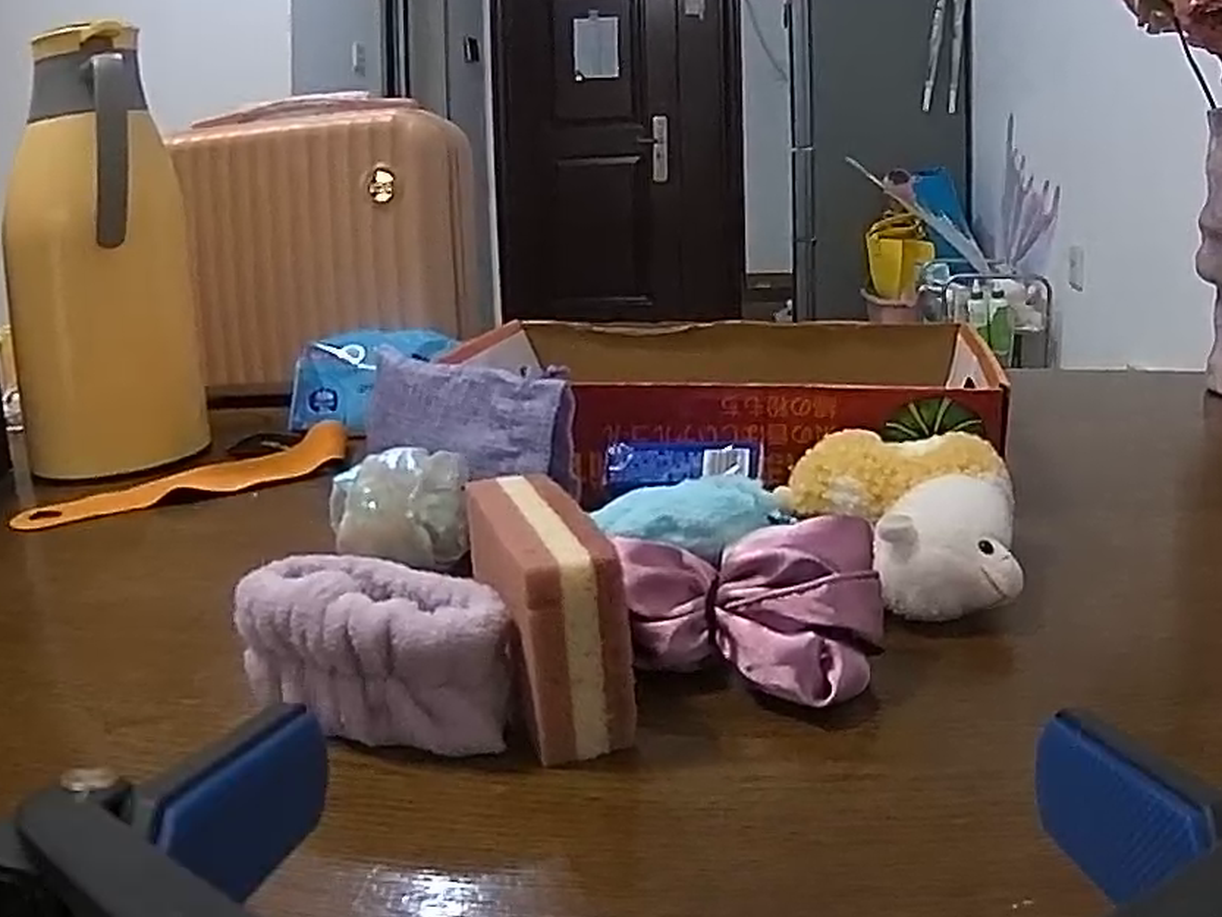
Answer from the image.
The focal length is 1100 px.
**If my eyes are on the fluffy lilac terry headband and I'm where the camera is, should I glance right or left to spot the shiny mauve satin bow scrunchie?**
Right

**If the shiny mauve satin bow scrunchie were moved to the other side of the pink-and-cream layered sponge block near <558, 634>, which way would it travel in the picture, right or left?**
Left

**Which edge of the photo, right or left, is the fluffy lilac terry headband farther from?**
Right

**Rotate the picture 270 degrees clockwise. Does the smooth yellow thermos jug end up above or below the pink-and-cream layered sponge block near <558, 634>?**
Below

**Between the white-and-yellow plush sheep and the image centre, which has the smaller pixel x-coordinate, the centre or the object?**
The centre

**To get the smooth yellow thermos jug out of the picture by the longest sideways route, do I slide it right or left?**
Right

